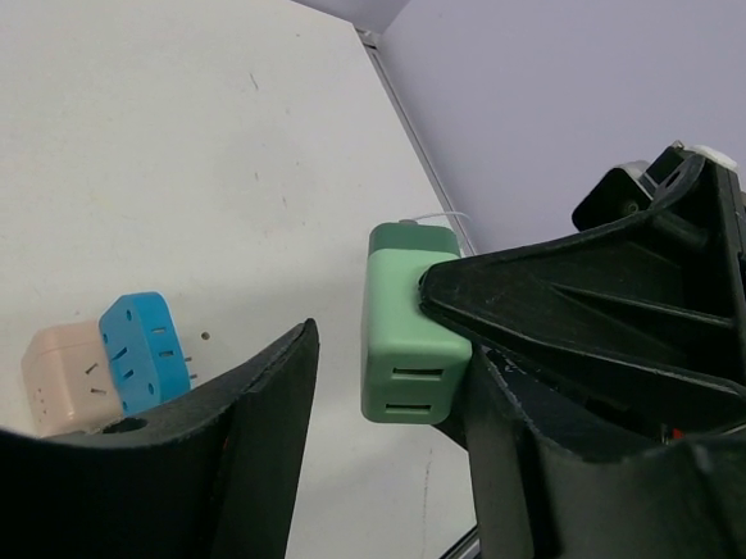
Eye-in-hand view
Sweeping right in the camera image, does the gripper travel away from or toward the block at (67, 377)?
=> away from
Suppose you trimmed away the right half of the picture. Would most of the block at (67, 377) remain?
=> yes
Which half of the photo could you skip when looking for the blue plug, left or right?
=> right
